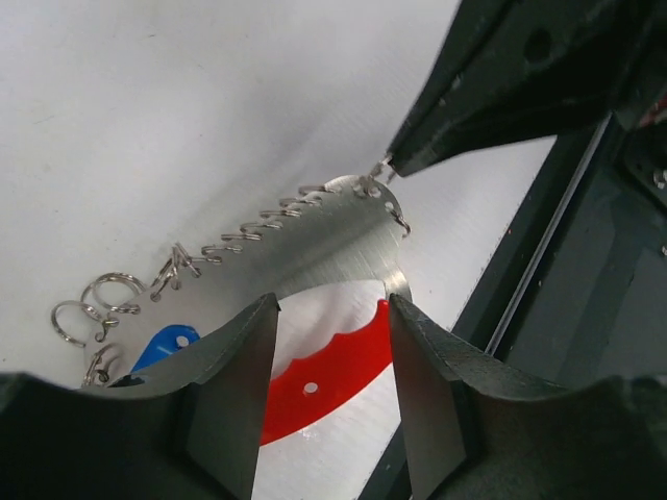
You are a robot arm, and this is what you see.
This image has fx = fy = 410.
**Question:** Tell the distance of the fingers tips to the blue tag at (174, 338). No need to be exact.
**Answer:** 0.07 m

